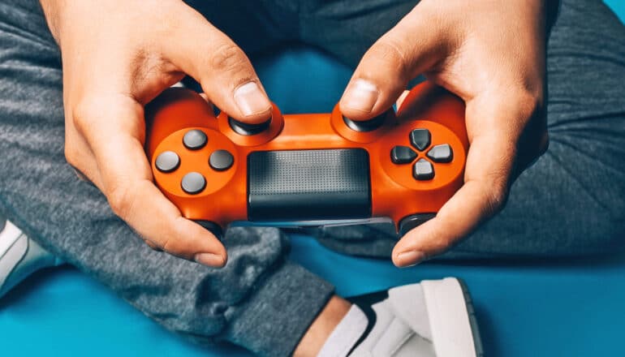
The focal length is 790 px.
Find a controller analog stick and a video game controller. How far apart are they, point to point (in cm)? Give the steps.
Controller analog stick: pixel (365, 123), depth ≈ 39.8 cm
Video game controller: pixel (308, 162), depth ≈ 39.4 cm
Difference across the image ≈ 3.5 cm
Depth difference = 39.8 - 39.4 = 0.4 cm
Distance = sqrt(difference across the image^2 + depth difference^2) = sqrt(3.5^2 + 0.4^2) = 3.5 cm
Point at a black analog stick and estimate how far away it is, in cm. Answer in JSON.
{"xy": [248, 126], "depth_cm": 39.9}
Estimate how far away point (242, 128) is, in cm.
40.3
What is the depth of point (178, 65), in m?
0.404
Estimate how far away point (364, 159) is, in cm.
39.5
